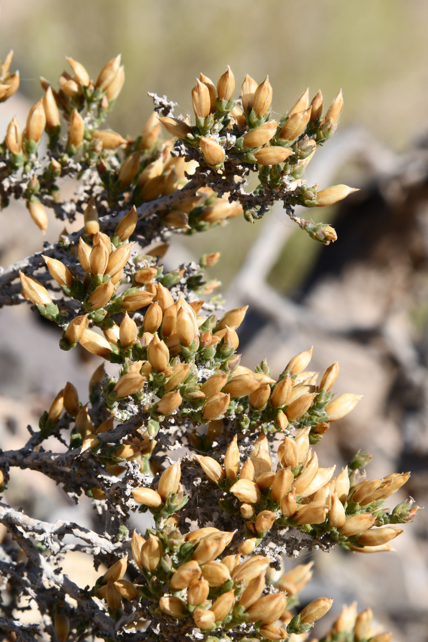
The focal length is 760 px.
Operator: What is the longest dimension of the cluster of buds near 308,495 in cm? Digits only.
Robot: 4.5
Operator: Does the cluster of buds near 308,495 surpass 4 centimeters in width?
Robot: no
